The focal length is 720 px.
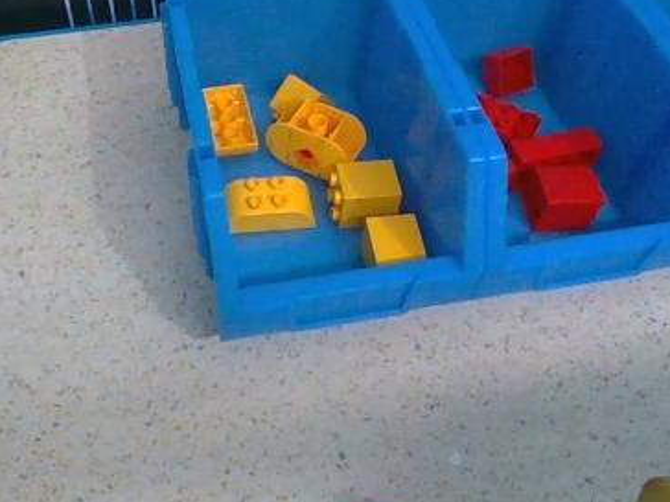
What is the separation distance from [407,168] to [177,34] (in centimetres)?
16.9

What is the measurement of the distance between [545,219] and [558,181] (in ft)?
0.088

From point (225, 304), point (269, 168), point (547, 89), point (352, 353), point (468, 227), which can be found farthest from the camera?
point (547, 89)

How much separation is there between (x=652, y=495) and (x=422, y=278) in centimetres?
31.3

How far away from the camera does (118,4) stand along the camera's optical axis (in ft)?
2.013

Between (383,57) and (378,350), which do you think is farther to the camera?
(383,57)

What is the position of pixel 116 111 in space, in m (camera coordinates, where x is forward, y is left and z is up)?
(0.542, 0.170, 0.109)

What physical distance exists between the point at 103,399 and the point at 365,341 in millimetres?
161

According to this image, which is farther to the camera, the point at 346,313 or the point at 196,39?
the point at 196,39

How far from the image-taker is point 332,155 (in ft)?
1.595

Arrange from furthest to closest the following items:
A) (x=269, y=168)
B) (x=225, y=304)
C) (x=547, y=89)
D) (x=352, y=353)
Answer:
(x=547, y=89) > (x=269, y=168) > (x=352, y=353) > (x=225, y=304)

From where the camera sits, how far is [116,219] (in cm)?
48.1

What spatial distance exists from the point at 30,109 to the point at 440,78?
1.039 feet

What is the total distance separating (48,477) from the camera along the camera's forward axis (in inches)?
14.76

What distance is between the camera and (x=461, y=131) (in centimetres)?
40.0

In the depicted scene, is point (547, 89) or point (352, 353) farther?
point (547, 89)

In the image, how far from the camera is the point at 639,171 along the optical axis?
49.8 centimetres

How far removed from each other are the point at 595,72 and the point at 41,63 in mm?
428

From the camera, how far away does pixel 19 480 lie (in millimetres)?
372

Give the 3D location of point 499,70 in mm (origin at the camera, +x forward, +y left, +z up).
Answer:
(569, -126, 140)

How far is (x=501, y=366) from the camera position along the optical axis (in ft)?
1.462

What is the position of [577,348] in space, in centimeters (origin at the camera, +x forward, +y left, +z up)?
(45.8, -14.8, -6.0)

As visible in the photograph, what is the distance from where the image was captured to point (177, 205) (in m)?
0.494
